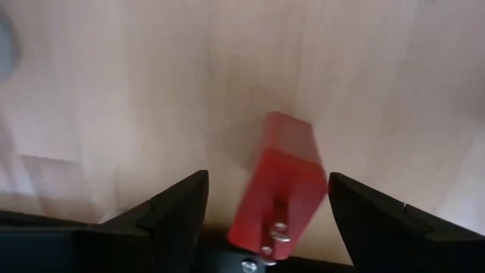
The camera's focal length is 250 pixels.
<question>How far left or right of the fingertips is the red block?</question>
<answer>0.3 cm to the right.</answer>
